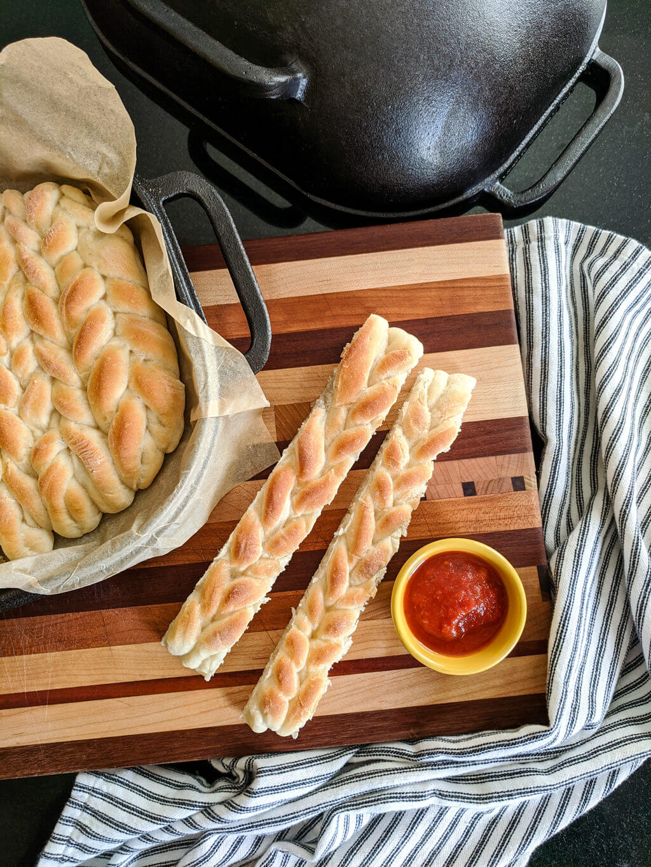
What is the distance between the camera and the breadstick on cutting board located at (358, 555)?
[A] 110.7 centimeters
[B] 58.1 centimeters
B
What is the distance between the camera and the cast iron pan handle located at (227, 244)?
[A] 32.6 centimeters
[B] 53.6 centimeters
B
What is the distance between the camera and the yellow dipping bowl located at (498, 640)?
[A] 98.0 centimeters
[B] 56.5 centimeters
B
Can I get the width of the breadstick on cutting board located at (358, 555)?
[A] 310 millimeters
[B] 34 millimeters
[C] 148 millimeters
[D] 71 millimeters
B
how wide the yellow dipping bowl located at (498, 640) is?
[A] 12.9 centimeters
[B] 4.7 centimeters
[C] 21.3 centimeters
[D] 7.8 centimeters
D
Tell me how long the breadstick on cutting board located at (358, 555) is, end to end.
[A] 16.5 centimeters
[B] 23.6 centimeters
B
